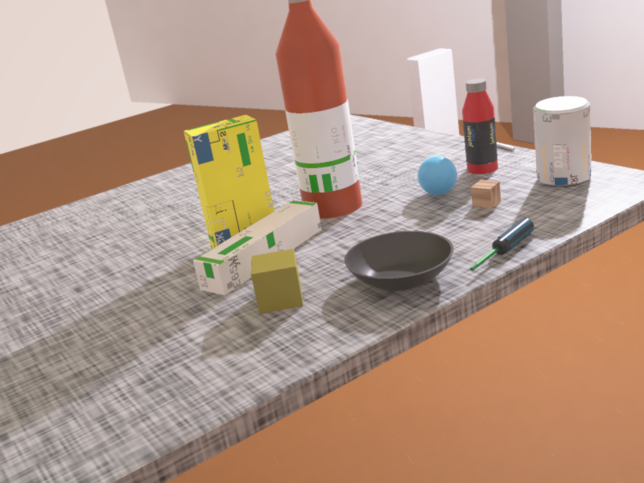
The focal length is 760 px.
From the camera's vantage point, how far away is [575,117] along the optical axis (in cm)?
101.1

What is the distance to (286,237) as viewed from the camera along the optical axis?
0.99 m

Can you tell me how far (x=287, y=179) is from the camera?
4.192 ft

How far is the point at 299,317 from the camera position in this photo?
2.733 feet

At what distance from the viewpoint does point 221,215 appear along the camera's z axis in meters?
1.00

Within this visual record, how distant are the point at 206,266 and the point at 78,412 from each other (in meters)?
0.24

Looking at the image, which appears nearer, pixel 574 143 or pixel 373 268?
pixel 373 268

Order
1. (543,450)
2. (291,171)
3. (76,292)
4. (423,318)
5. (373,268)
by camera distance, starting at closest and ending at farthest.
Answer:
(423,318) < (373,268) < (76,292) < (291,171) < (543,450)

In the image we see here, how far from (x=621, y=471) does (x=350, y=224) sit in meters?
0.88

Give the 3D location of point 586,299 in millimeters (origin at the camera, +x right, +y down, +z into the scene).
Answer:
(749, 163, 2159)

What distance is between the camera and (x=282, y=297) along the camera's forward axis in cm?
84.9

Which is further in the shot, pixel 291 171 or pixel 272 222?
pixel 291 171

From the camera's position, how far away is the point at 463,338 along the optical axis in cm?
207.3

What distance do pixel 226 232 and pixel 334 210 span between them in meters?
0.16

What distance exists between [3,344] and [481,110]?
71.6 centimetres

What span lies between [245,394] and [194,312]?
195 millimetres

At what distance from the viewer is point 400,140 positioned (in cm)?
137.8

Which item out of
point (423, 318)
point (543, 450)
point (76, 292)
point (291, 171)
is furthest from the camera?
point (543, 450)

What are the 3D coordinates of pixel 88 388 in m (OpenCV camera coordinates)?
(-0.236, 0.148, 0.768)

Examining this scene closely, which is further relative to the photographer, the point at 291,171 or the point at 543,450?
the point at 543,450

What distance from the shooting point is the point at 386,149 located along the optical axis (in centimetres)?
134.3

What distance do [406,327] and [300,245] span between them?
272 mm

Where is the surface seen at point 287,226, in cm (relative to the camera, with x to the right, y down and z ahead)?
(-4.4, -1.9, 99.0)
